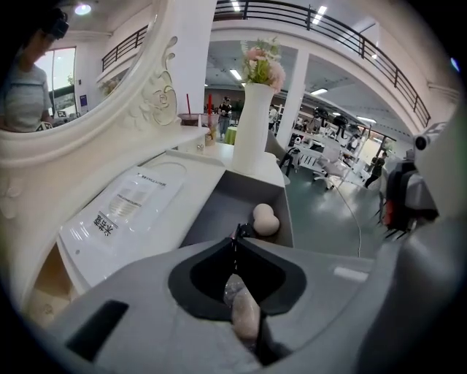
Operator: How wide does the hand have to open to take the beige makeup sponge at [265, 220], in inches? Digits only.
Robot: 1.6
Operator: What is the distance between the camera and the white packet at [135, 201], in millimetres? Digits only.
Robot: 107
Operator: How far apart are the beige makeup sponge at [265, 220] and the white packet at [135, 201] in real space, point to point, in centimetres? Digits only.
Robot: 17.9
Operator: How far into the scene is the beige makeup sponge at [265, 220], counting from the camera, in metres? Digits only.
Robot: 0.160
